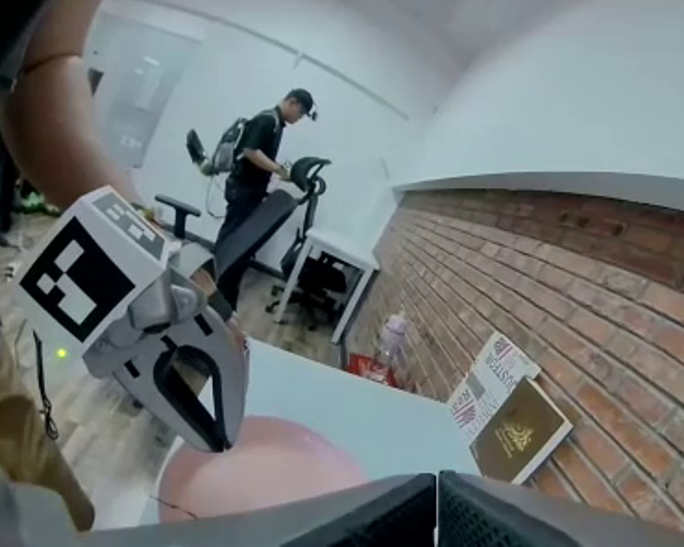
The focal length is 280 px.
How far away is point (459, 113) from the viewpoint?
74.64 inches

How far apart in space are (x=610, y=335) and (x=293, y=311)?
2690 millimetres

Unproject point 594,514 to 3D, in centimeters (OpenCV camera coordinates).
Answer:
(6.1, 6.2, 3.5)

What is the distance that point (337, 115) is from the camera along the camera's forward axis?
298.5 centimetres

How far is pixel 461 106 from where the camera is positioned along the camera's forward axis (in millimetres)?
1990

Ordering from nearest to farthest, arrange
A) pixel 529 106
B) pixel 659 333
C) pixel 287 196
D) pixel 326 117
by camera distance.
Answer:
pixel 659 333 → pixel 529 106 → pixel 287 196 → pixel 326 117

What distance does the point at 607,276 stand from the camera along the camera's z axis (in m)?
0.448

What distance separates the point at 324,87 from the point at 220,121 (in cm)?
112.4

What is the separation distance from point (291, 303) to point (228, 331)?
9.188 ft

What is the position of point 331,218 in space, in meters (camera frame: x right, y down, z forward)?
(-0.120, -0.602, 3.216)

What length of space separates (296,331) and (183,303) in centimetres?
238.7

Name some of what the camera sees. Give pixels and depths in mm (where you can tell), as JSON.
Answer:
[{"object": "book", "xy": [518, 431], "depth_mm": 432}, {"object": "pink plate", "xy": [274, 472]}]

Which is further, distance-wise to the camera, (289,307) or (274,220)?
(289,307)

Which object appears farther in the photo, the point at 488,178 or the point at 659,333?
the point at 488,178

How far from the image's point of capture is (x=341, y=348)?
2512 millimetres

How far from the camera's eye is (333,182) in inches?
123.50

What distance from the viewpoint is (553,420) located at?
366 millimetres

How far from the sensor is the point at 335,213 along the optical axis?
3204 millimetres
